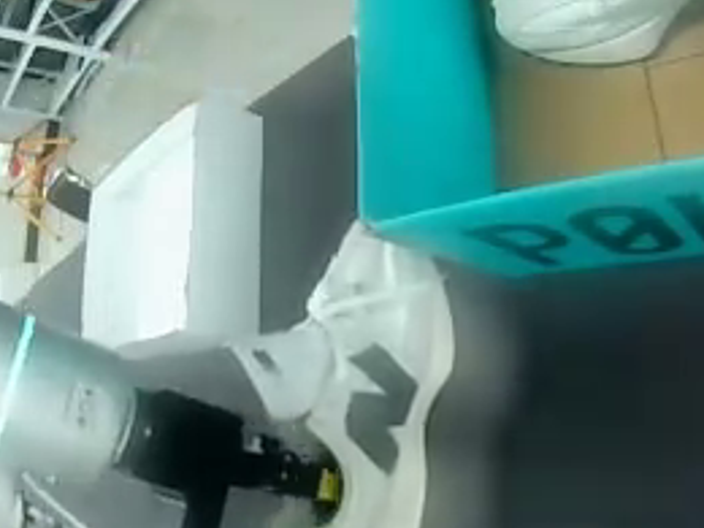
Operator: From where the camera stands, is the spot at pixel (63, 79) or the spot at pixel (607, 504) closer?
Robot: the spot at pixel (607, 504)
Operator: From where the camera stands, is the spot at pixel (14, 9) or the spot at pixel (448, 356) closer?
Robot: the spot at pixel (448, 356)
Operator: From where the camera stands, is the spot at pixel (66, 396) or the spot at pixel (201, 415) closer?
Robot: the spot at pixel (66, 396)
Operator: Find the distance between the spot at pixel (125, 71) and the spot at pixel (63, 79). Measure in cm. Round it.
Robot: 130 cm
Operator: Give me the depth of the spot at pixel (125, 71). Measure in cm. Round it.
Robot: 358 cm
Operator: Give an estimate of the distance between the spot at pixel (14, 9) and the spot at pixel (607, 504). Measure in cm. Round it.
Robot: 468 cm
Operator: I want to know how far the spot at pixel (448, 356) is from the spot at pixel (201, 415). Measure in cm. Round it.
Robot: 20 cm
